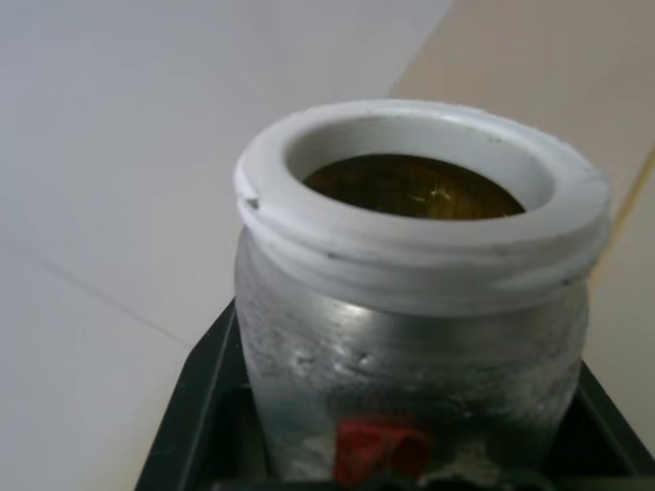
Between the spot at pixel 305,472 and the spot at pixel 165,320, the lens is nearest to the spot at pixel 305,472.
The distance from the camera to the spot at pixel 506,205 is 0.062 m.
The spot at pixel 342,123 sits 0.065 m from the camera.
The distance between the camera and the spot at pixel 482,248 comes out to 0.065 m.
Seen from the camera, the spot at pixel 397,248 lies at a depth of 0.064 m.
Seen from the camera, the spot at pixel 344,154 lies at a depth of 0.066 m.
